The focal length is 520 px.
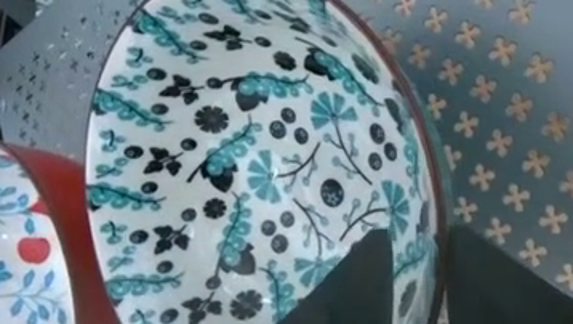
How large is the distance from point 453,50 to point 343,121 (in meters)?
0.039

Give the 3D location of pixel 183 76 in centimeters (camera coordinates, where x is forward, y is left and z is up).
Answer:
(16.4, 3.0, 2.6)

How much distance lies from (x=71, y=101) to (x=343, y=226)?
0.176 metres

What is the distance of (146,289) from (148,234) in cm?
1.7

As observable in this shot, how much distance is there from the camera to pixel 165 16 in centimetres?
14.4

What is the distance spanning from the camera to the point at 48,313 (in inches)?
10.53

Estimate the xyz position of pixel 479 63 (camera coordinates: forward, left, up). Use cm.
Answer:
(14.2, -5.5, 2.8)

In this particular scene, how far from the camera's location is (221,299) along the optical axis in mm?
174

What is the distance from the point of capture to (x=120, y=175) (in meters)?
0.172

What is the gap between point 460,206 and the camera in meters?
0.148

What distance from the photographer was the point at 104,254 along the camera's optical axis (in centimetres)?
17.0

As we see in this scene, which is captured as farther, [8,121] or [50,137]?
[8,121]

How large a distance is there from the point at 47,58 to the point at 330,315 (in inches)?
10.64

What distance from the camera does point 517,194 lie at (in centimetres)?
13.7

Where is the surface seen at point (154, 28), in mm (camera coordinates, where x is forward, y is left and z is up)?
(147, 35, 36)

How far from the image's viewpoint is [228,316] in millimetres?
170

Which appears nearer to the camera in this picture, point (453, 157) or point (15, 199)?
point (453, 157)

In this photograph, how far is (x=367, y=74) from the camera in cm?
13.6

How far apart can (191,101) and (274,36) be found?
0.039 meters

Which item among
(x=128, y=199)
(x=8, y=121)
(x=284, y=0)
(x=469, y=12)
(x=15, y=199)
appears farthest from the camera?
(x=8, y=121)

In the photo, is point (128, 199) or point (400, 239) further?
point (128, 199)

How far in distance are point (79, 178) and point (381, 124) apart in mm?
124

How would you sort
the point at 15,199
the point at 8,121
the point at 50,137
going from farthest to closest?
the point at 8,121
the point at 50,137
the point at 15,199
